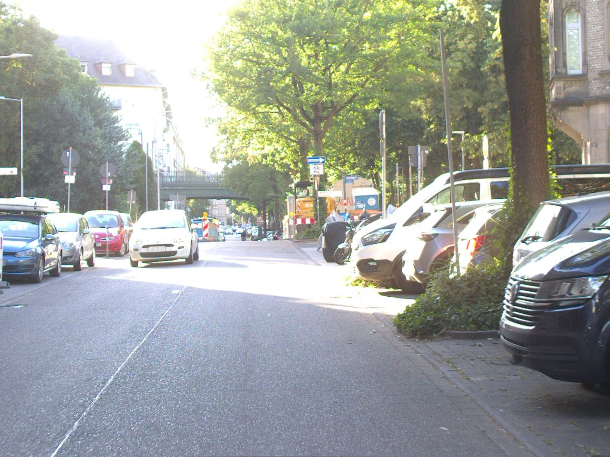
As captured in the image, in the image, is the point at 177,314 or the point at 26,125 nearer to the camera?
the point at 177,314

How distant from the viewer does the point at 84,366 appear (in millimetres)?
12717

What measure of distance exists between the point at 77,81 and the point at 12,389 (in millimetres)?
62444

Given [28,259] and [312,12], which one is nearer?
[28,259]

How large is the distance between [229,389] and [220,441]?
2366 mm

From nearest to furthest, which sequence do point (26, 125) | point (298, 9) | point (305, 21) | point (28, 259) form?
point (28, 259)
point (305, 21)
point (298, 9)
point (26, 125)

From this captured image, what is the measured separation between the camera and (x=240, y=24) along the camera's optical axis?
53604 millimetres

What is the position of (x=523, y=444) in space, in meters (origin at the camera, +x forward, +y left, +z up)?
(8.74, -1.46, -1.43)

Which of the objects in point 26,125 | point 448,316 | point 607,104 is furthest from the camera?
point 26,125

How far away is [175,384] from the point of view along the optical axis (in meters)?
11.3

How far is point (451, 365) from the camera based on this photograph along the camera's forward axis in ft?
41.3

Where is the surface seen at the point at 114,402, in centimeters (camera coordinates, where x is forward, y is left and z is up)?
(1035, 151, -138)

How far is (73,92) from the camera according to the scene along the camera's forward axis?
7209cm

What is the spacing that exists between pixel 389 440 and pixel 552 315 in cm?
154

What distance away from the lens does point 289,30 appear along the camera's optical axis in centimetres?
5354

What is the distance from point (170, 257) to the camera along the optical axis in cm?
3473

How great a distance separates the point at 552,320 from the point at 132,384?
12.7 ft

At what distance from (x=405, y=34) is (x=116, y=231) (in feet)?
64.9

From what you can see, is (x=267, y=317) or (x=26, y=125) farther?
(x=26, y=125)

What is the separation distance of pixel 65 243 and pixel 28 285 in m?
2.79

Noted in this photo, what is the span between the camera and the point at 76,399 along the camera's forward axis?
10413mm

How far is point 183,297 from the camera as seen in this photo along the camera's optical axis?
2200 cm

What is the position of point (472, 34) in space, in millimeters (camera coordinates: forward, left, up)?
(63303, -8107, 9339)
